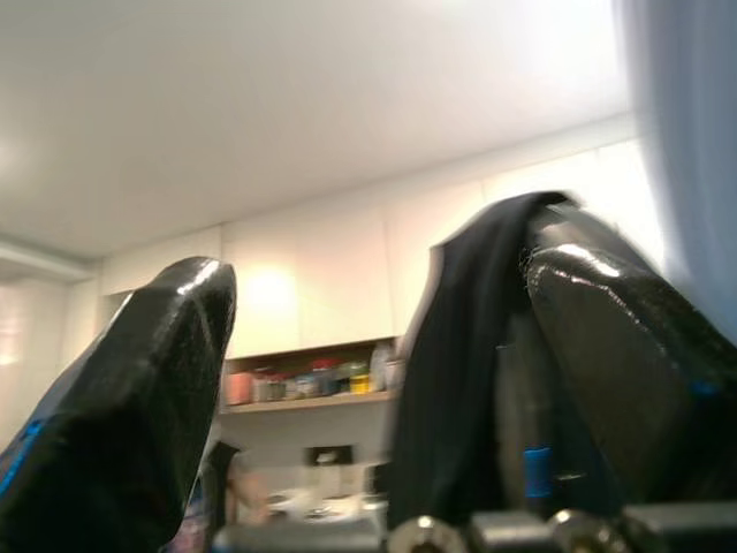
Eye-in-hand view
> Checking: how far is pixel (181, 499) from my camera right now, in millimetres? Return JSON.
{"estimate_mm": 71}
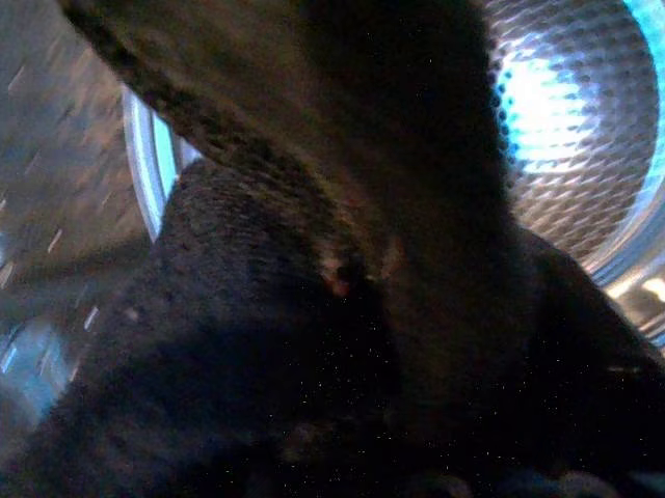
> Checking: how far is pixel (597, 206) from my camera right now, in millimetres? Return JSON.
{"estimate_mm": 384}
